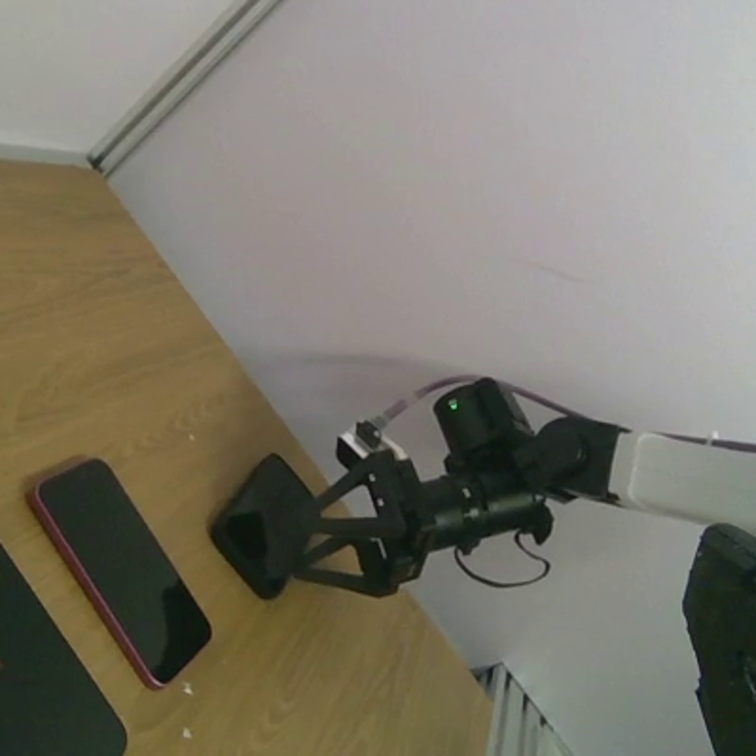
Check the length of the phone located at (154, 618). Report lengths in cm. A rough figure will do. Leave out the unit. 14
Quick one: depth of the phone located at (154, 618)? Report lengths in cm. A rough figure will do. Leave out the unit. 46
